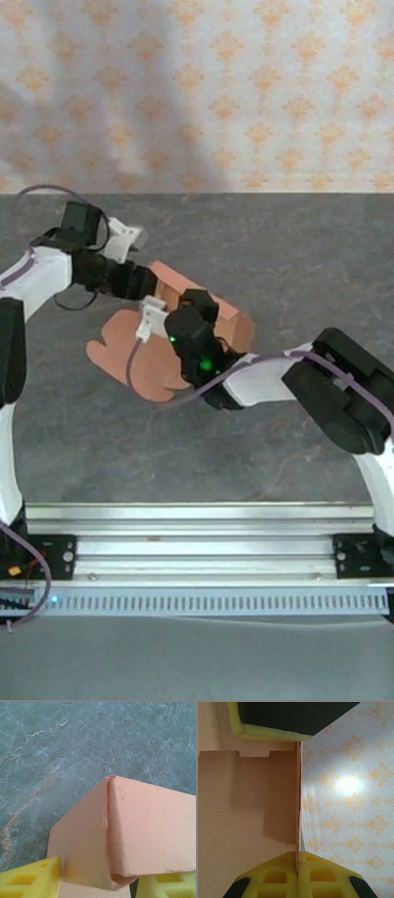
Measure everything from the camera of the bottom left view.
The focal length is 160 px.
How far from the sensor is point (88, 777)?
0.173 metres

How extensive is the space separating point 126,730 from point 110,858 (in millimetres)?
192

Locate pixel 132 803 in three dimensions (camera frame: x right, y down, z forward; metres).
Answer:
(0.013, 0.001, 0.060)

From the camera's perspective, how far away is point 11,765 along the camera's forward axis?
139 millimetres

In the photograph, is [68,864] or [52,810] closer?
[68,864]

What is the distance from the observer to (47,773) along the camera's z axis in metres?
0.153

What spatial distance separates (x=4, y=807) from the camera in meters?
0.132

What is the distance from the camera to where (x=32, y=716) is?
6.07 inches

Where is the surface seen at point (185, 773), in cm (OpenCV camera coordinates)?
(13.5, -4.1, 25.3)

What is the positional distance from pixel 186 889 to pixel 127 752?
174mm

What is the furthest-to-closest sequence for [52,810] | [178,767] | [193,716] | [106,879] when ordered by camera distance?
[193,716]
[178,767]
[52,810]
[106,879]

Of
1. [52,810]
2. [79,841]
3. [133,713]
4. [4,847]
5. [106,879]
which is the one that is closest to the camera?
[106,879]

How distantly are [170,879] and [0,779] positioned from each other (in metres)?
0.141

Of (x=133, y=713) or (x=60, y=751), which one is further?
(x=133, y=713)

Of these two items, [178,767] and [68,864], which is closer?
[68,864]

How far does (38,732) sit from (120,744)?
0.320 ft

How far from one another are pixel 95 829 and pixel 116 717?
185mm

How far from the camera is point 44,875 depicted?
67mm

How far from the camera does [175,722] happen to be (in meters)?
0.262

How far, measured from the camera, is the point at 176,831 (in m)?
0.063

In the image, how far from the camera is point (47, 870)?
0.232 feet

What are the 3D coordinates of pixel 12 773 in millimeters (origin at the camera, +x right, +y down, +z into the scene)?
(-76, -24, 139)

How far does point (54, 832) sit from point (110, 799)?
8.3 cm
